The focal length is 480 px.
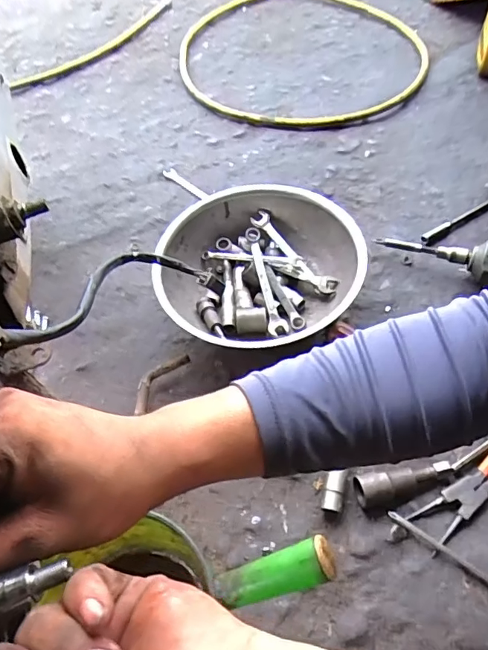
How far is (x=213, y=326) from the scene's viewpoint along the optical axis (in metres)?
0.62

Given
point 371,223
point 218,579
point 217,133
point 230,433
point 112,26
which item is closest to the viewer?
point 230,433

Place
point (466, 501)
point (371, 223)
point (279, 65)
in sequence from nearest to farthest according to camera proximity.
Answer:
point (466, 501) < point (371, 223) < point (279, 65)

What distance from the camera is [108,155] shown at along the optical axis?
0.89 meters

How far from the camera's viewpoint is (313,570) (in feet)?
1.22

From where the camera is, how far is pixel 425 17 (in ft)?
3.63

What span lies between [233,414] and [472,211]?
62.3 cm

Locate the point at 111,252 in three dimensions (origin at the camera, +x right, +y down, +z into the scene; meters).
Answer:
(-0.206, -0.113, 0.748)

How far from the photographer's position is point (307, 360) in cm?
29.4

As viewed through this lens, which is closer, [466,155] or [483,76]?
[466,155]

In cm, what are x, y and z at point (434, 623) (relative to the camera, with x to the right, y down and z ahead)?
(17.8, 27.9, 44.9)

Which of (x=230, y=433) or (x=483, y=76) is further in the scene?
(x=483, y=76)

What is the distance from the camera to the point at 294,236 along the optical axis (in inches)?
27.04

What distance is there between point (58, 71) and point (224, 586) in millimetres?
1091

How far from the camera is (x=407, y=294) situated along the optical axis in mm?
664

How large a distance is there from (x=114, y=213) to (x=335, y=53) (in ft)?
2.00

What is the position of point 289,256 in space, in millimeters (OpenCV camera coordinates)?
(63, -93, 659)

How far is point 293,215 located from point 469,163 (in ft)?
1.13

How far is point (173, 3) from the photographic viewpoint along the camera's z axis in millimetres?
1250

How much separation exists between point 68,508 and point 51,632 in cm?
4.7

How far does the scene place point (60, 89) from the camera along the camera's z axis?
40.57 inches

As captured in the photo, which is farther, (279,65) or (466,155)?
(279,65)

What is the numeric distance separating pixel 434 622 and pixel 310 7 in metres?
1.23
